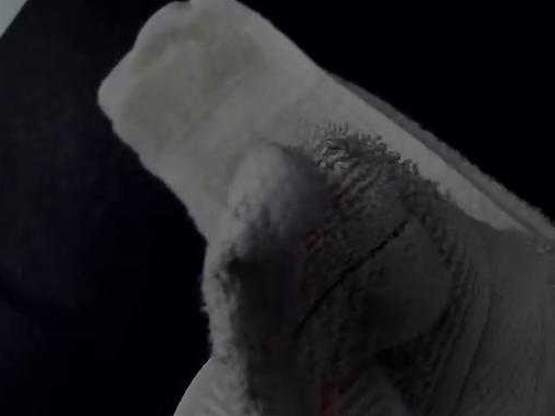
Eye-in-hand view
Operator: Which is farther away in this picture, the spot at column 166, row 117 or the spot at column 88, row 203?
Robot: spot at column 88, row 203
Operator: Quick check: how far is the spot at column 128, row 208 from the spot at column 87, row 33? Answer in centimetres. Digits only.
Robot: 16
Operator: Quick one: depth of the spot at column 308, row 130? Answer in centimetres. Digits only.
Robot: 25
Operator: Tell me the distance between the spot at column 43, row 287 and the spot at column 166, row 117. Answer in centimetres. Digits only.
Robot: 14
Operator: Distance of the spot at column 43, row 287 from the lens? Answer in centimetres. Digits only.
Robot: 33
